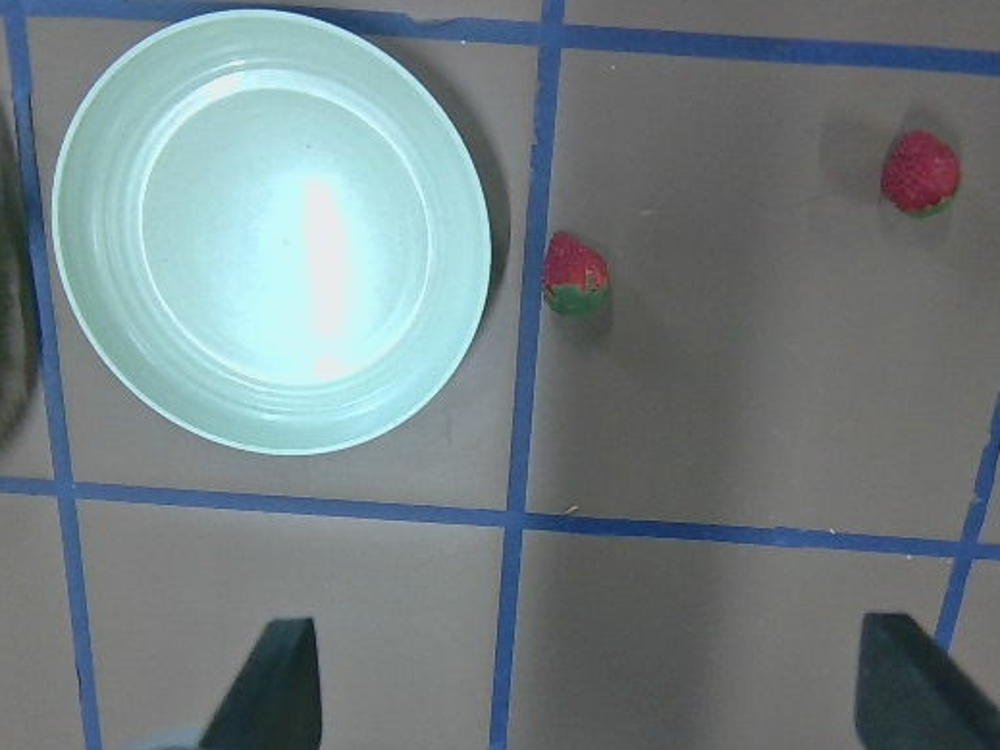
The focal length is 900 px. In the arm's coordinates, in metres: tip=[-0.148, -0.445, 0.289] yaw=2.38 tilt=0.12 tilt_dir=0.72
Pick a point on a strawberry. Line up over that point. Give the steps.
Strawberry: at (920, 182)
Spot straight below the gripper: (565, 315)
Error right in the picture ≈ 0.150 m
Error up in the picture ≈ 0.056 m
Picture right, in the arm's axes = (cos(yaw), sin(yaw)) = (cos(2.38), sin(2.38)) = (-0.724, 0.690)
Picture up, in the arm's axes = (-sin(yaw), cos(yaw)) = (-0.690, -0.724)
Move = error right * picture right + error up * picture up = 0.150 * (-0.724, 0.690) + 0.056 * (-0.690, -0.724) = (-0.147, 0.063) m
New position = tip + move = (-0.148, -0.445) + (-0.147, 0.063) = (-0.295, -0.382) m
Distance to move = sqrt((-0.147)^2 + 0.063^2) = 0.160 m
Lined up before the move (within 0.02 m)? 0.160 >= 0.02, so no
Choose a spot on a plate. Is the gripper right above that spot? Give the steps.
Plate: at (272, 224)
Spot straight below the gripper: (565, 315)
Error right in the picture ≈ -0.136 m
Error up in the picture ≈ 0.041 m
Picture right, in the arm's axes = (cos(yaw), sin(yaw)) = (cos(2.38), sin(2.38)) = (-0.724, 0.690)
Picture up, in the arm's axes = (-sin(yaw), cos(yaw)) = (-0.690, -0.724)
Move = error right * picture right + error up * picture up = -0.136 * (-0.724, 0.690) + 0.041 * (-0.690, -0.724) = (0.070, -0.124) m
New position = tip + move = (-0.148, -0.445) + (0.070, -0.124) = (-0.078, -0.569) m
Distance to move = sqrt(0.070^2 + (-0.124)^2) = 0.142 m
Lined up (within 0.02 m)? 0.142 >= 0.02, so no
